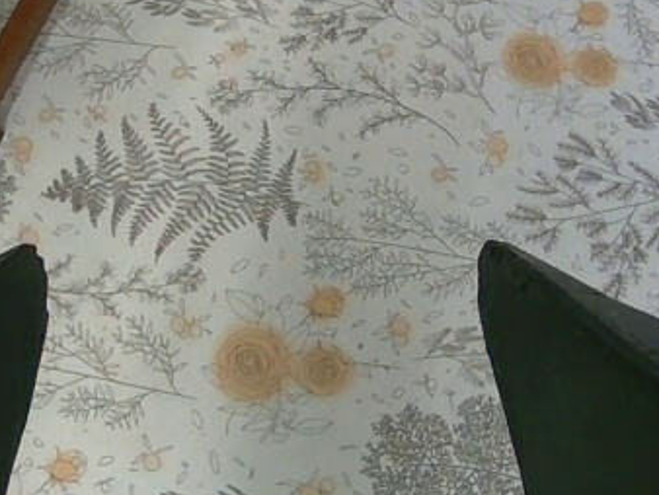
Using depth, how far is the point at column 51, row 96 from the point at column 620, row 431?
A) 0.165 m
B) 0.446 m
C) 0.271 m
B
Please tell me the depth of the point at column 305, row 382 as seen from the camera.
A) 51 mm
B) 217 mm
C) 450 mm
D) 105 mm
C
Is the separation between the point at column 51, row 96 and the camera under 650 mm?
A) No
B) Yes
B
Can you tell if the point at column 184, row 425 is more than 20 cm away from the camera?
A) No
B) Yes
B
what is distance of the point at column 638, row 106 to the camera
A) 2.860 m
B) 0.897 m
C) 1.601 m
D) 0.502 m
D
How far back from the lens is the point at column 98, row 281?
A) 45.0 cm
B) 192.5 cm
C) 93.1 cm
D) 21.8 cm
A
